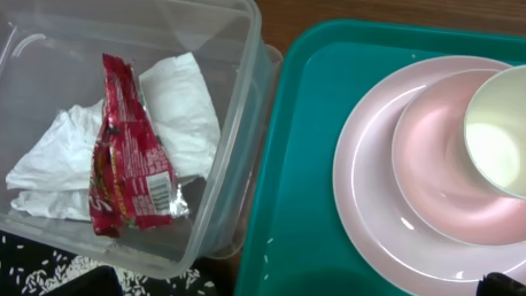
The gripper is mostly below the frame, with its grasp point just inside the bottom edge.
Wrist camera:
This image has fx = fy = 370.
<question>How far is the plate near (x=433, y=265) laterally from where the fingertips are?</question>
<answer>right: 100 mm</answer>
<question>How far is the white napkin near (x=51, y=172) laterally from where the fingertips are?</question>
<answer>left: 190 mm</answer>
<question>How far is the red wrapper laterally from where the fingertips are?</question>
<answer>left: 124 mm</answer>
<question>What's the approach distance from the fingertips to the white napkin near (x=51, y=172)?</question>
<answer>around 176 mm</answer>
<question>Find the distance between the plate near (x=433, y=265) and the camera.</question>
<answer>around 277 mm</answer>
